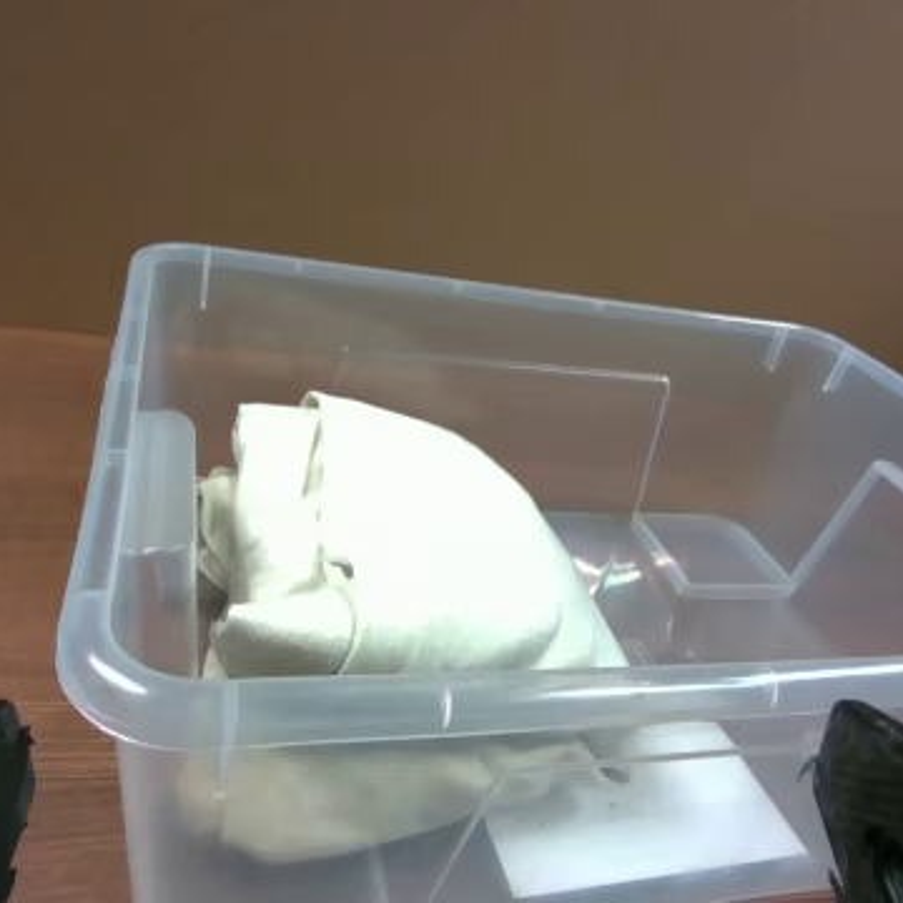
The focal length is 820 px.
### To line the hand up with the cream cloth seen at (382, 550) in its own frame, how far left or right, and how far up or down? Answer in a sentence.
Move 16 mm to the left and 84 mm down.

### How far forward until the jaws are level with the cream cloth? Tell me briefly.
Around 172 mm forward.

